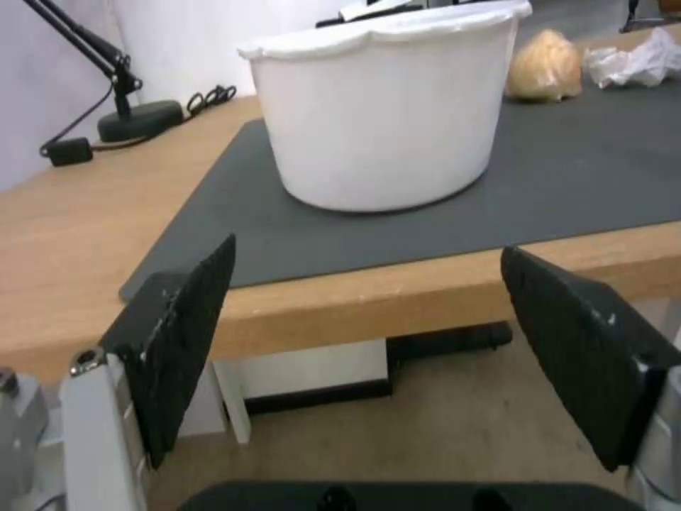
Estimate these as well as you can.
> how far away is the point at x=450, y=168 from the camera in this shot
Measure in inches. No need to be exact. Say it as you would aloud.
nine inches
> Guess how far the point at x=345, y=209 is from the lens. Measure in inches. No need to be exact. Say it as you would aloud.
ten inches
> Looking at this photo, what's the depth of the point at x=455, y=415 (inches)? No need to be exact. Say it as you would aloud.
forty inches
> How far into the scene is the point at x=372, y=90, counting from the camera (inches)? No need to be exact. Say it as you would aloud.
eight inches
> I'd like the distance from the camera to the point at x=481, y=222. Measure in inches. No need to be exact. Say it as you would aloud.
nine inches
